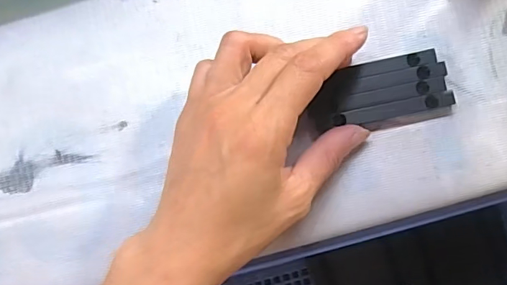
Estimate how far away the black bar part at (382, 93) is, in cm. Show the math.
Endpoints: (333, 106), (445, 83)
Actual size ≈ 6.2 cm
Apparent size = √((445 - 333)² + (106 - 83)²) = 114 px
Focal length ≈ 460 px
Depth = focal length × actual size / apparent size = 460 × 6.2 / 114 = 25.0 cm
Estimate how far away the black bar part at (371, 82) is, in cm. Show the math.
Endpoints: (316, 96), (444, 65)
Actual size ≈ 7.2 cm
Apparent size = √((444 - 316)² + (96 - 65)²) = 132 px
Depth = focal length × actual size / apparent size = 460 × 7.2 / 132 = 25.1 cm
